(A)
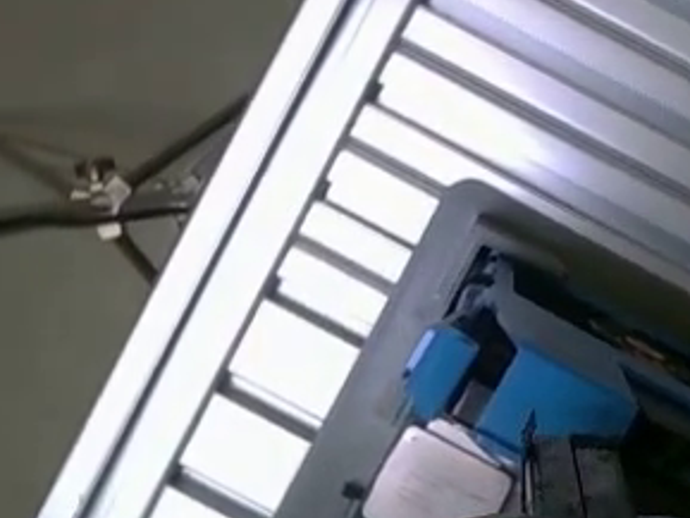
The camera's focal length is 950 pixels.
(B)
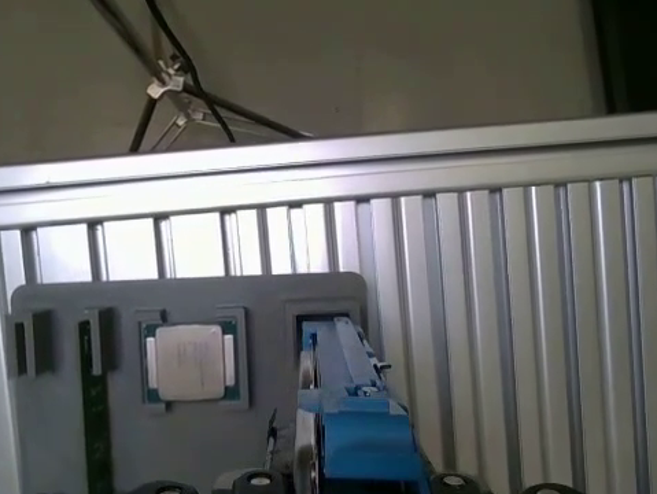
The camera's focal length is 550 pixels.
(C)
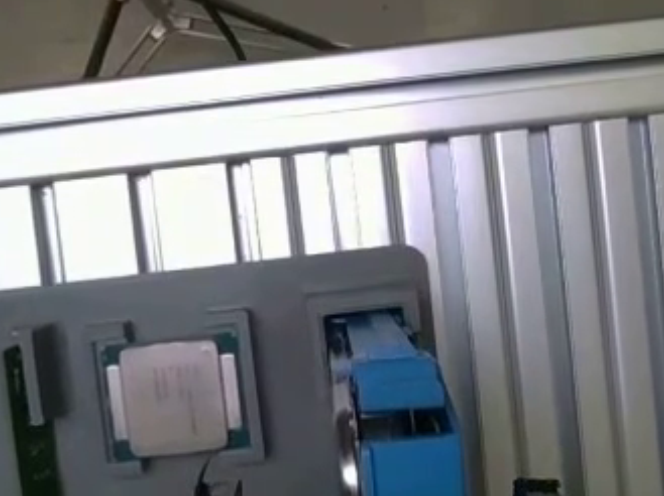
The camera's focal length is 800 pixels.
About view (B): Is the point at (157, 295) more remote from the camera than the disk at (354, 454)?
yes

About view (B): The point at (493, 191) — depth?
35.3 centimeters

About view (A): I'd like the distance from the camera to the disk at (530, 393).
18.3 centimeters

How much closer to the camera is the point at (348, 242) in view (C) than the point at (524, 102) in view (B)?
85.1 centimeters

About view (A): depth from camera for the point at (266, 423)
36.5 centimeters

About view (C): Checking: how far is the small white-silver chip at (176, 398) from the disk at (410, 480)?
16.0 centimeters

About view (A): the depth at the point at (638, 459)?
18.5 centimeters

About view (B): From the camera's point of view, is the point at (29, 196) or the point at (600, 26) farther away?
the point at (600, 26)

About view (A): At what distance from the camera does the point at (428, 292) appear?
34.3 centimeters

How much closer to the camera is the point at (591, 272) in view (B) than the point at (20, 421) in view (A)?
86.1 centimeters

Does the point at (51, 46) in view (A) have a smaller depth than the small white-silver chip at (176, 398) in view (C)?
no

